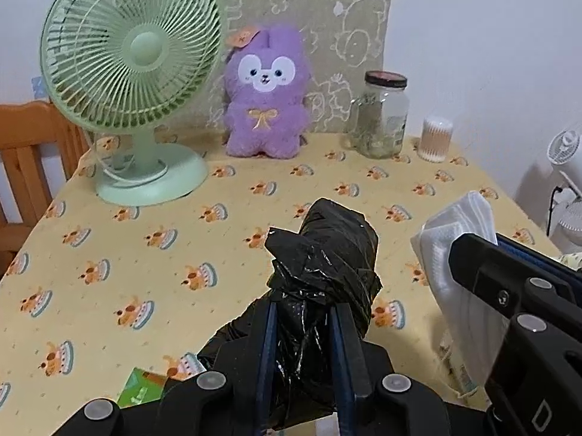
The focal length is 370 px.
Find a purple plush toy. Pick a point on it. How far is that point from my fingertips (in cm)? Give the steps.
Where the fingertips would meet: at (298, 312), depth ≈ 13.1 cm
Purple plush toy: at (266, 74), depth ≈ 54.3 cm
Ahead = object depth - fingertip depth = 54.3 - 13.1 = 41.2 cm
Right of the fingertips ≈ -5.0 cm
Down from the fingertips ≈ -25.5 cm
Straight-line distance = √(ahead² + right² + down²) = √(41.2² + (-5.0)² + (-25.5)²) = 48.7 cm
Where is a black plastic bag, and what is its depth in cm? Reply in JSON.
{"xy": [323, 263], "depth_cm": 12.3}
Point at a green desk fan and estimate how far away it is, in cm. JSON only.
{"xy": [130, 45], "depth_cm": 31.1}
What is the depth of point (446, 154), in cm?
65.4
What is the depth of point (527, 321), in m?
0.06
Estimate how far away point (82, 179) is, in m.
0.51
